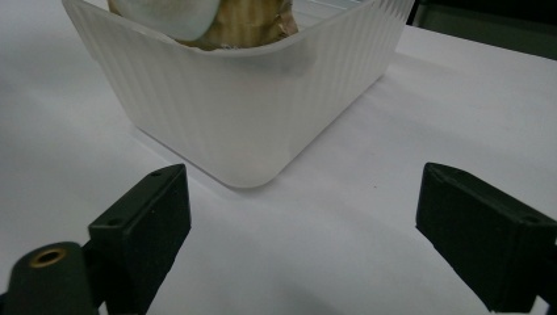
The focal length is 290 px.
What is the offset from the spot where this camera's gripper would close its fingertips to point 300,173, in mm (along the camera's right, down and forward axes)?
(6, 5, 78)

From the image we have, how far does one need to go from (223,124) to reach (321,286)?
0.091 metres

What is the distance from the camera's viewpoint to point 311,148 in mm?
208

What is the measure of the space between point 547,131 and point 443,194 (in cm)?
23.3

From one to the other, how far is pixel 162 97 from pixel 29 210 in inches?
3.92

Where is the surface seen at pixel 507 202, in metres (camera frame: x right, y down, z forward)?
(0.053, 0.011, 0.066)

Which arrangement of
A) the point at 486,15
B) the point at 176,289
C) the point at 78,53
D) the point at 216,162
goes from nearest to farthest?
the point at 176,289 < the point at 216,162 < the point at 78,53 < the point at 486,15

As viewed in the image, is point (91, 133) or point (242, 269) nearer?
point (242, 269)

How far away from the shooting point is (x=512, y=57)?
1.083 feet

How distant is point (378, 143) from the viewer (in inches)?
8.50

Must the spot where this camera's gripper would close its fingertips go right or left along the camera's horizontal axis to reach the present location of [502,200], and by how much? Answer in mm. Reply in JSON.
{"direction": "right", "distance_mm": 44}

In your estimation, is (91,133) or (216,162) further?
(91,133)

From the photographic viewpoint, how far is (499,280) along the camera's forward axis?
0.209 feet

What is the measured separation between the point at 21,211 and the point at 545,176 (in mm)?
331

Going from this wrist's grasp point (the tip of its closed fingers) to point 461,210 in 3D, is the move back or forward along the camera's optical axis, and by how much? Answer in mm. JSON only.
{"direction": "back", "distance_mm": 39}

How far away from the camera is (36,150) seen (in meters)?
0.193

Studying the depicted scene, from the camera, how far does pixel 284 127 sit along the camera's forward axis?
0.495 feet

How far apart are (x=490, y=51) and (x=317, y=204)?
0.323 metres

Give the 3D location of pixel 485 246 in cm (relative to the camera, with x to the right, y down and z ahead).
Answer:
(4.9, 2.1, 6.7)

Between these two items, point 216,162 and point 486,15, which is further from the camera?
point 486,15

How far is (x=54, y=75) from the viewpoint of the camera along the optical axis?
26.1cm

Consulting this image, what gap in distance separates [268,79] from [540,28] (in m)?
1.597

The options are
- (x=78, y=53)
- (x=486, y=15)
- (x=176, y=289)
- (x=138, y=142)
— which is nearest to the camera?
(x=176, y=289)

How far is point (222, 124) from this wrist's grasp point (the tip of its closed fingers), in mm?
47

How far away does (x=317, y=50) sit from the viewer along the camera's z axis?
137mm

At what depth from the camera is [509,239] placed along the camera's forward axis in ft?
0.201

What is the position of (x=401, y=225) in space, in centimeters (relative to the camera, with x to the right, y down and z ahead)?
(7.2, 3.9, 16.5)
